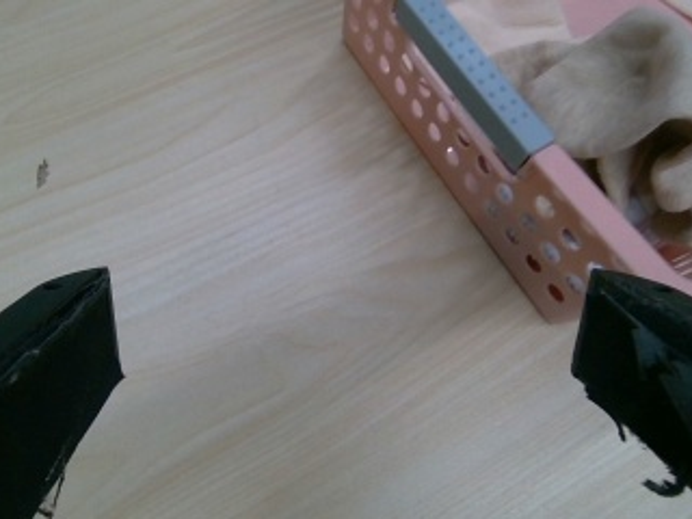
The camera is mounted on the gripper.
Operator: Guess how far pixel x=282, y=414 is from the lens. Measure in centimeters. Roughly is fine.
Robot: approx. 20 centimeters
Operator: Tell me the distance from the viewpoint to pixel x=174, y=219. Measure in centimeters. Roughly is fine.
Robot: approx. 22 centimeters
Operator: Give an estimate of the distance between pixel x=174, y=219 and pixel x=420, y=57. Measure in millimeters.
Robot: approx. 136 millimeters
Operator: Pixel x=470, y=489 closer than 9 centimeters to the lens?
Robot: no
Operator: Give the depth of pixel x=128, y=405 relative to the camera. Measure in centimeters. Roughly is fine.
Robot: approx. 20 centimeters
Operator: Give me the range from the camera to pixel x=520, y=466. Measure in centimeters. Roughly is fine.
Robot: approx. 21 centimeters
